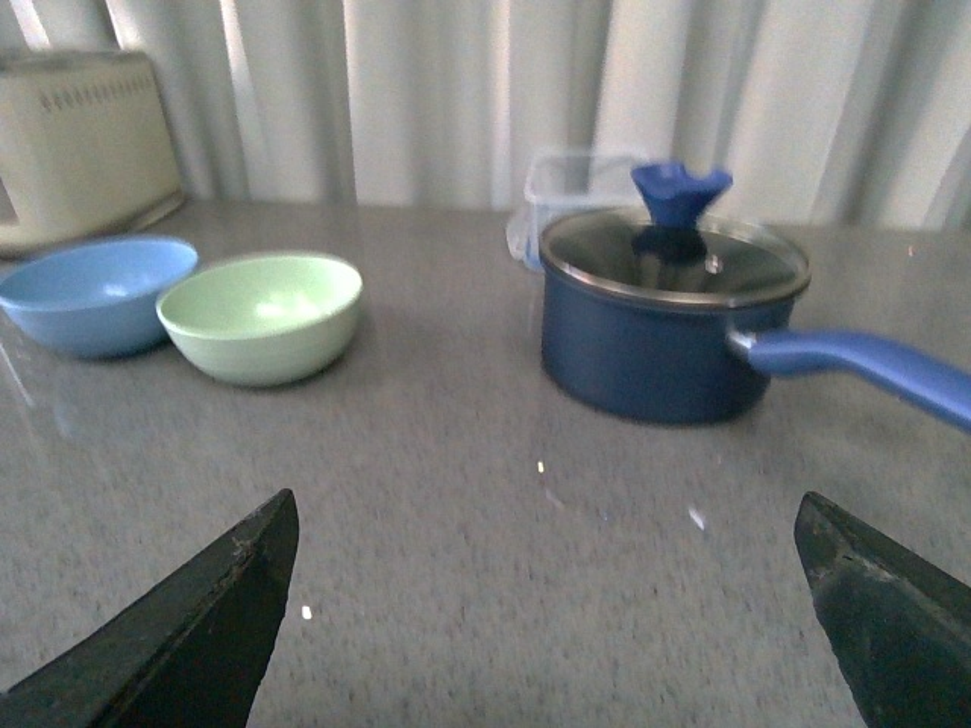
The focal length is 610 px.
Q1. If the image were cropped to keep only x < width / 2, would the part of the blue bowl at (76, 322) be cut out?
A1. no

Q2. Pushing the green bowl at (258, 319) from its left side in the image, would it travel toward the edge or the middle of the photo?
A2. the middle

